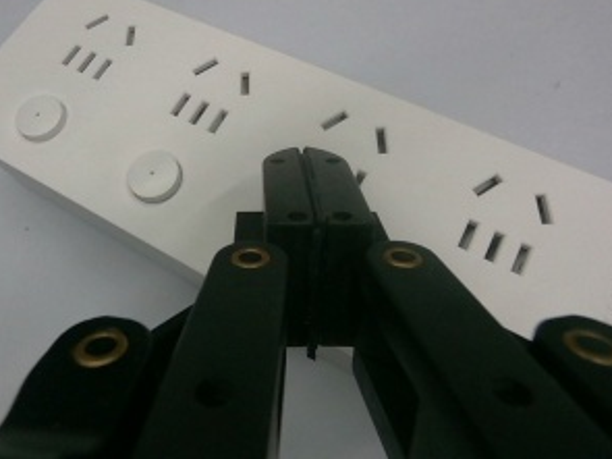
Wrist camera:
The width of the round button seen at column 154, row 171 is 0.015 m.
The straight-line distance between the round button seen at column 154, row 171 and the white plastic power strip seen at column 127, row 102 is 0.026 m.
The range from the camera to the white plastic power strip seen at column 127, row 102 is 0.131 m.
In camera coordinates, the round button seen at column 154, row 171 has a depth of 0.120 m.
